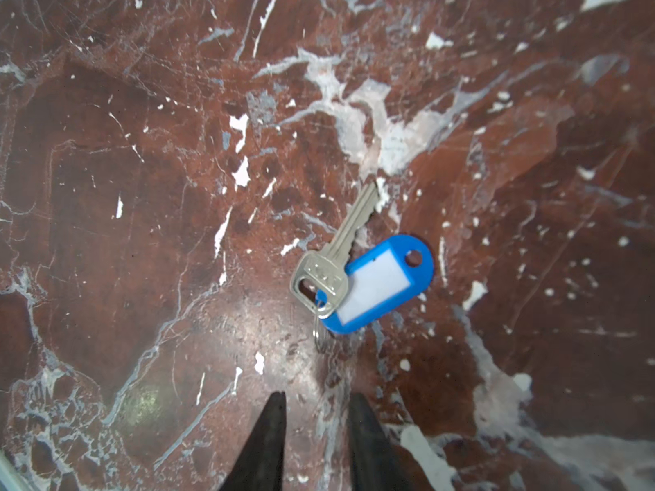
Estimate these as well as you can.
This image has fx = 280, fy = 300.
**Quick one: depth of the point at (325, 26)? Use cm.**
12.2

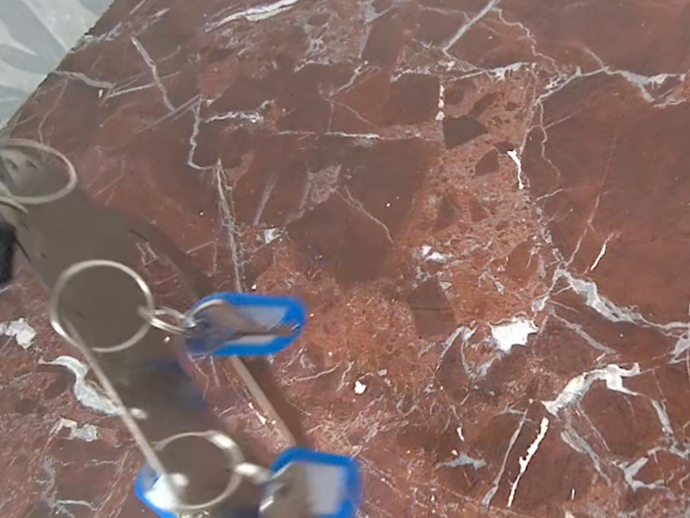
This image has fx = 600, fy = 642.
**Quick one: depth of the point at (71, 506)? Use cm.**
36.1

